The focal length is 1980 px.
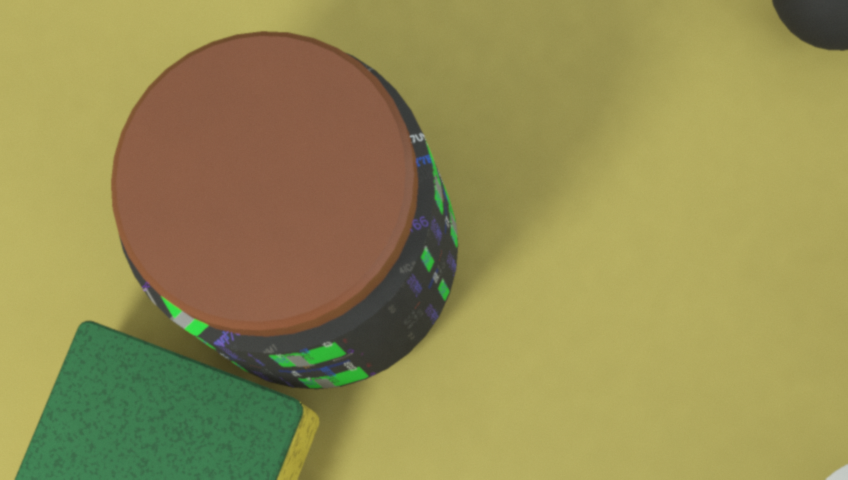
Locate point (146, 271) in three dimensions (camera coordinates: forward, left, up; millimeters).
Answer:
(528, 74, -8)

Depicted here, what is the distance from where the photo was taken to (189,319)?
0.54 m

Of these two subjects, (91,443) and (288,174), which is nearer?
(288,174)

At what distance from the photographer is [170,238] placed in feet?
1.73

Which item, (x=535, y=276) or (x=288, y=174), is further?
(x=535, y=276)

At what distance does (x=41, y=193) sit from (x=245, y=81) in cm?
13.8

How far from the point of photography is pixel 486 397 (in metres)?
0.62

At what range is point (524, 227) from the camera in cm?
62.8

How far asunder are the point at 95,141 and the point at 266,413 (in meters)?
0.12

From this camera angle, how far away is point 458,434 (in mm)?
617

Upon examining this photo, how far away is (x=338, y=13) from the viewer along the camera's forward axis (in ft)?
2.13

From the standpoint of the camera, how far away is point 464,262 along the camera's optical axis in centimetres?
62.8

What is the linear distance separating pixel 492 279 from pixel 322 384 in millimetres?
64

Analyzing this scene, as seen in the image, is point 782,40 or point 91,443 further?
point 782,40

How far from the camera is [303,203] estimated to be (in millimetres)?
527

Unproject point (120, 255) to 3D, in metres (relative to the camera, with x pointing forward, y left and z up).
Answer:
(0.640, 0.098, -0.005)

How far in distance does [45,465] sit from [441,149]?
0.16 metres

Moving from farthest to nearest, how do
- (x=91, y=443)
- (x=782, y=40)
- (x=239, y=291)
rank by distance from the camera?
(x=782, y=40) → (x=91, y=443) → (x=239, y=291)

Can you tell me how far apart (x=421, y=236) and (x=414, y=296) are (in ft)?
0.10

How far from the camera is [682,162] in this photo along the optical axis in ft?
2.06

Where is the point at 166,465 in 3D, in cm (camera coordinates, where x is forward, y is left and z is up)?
(58.6, 7.6, -6.7)

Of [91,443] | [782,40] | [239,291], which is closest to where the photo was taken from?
[239,291]

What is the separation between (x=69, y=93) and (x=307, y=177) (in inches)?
6.08
